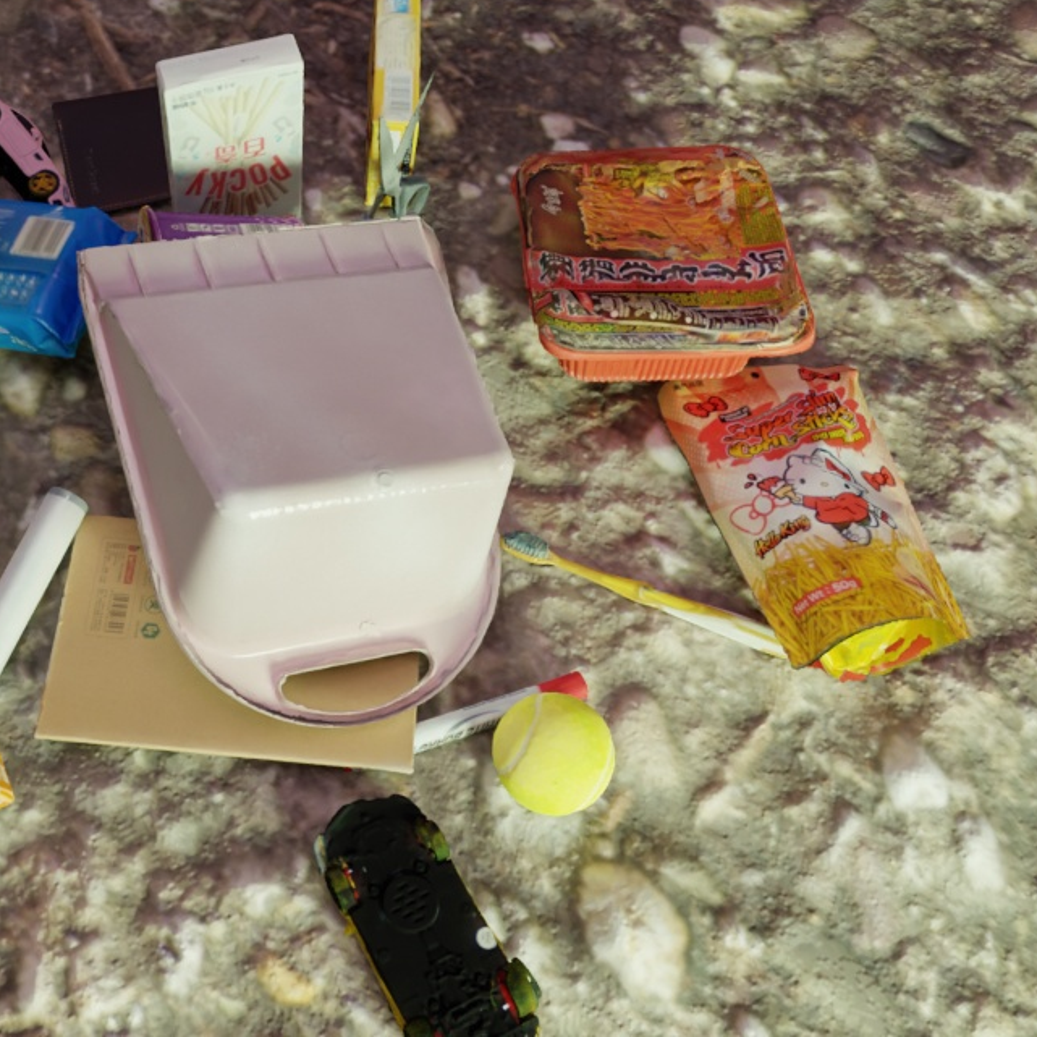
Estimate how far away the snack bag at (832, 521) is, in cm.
87.9
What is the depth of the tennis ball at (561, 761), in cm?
80.1
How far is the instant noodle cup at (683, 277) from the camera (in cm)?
92.4
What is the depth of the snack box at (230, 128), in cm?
92.8
